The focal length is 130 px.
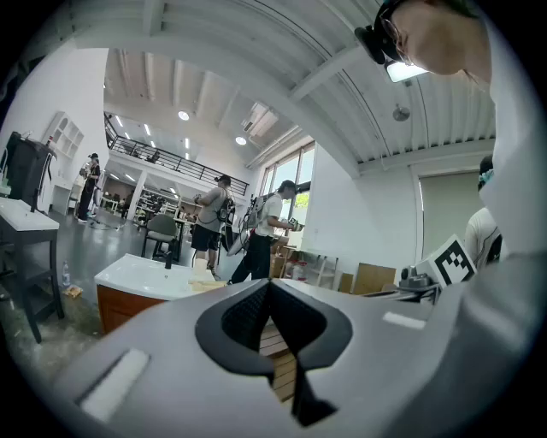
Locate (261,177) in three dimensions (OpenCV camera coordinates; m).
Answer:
(-0.267, -1.432, 4.665)

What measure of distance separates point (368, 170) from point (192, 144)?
5.909 metres

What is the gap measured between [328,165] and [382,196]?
1.206 metres

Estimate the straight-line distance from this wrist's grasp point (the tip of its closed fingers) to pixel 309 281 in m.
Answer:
2.420

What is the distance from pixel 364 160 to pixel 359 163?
11.9 cm

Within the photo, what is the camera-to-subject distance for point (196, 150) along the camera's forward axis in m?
4.591

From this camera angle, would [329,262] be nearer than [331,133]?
No

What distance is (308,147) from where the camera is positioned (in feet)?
9.508

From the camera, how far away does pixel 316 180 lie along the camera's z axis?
2.574 m

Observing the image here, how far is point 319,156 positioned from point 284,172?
1438 millimetres

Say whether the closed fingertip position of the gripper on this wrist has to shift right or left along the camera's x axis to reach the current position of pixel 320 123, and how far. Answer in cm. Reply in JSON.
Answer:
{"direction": "right", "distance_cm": 66.7}

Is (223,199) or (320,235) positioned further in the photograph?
(320,235)

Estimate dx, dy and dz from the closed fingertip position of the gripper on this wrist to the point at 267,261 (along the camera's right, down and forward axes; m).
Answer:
(-0.022, 0.456, 1.290)

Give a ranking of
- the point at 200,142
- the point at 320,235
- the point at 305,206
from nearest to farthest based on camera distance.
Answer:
the point at 320,235 < the point at 305,206 < the point at 200,142

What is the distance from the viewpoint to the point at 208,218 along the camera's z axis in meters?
1.671

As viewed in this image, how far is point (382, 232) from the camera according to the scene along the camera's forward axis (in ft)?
4.943

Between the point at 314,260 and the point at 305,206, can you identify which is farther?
the point at 305,206

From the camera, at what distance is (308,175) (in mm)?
2778

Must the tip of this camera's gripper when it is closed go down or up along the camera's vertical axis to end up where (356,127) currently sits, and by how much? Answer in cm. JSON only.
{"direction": "up", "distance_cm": 150.8}

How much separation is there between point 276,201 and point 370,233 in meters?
1.526

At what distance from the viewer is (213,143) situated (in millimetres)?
4648

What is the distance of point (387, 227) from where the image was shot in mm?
1455

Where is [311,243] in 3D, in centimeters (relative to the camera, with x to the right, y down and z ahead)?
(84.2, 54.5, 246.3)

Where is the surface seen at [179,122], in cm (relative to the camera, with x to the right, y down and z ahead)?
(-366.1, -383.8, 397.0)

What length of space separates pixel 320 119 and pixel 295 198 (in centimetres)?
181.3

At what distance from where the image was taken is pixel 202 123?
4.264m

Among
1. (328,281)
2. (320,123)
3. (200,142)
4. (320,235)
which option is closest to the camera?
(320,123)
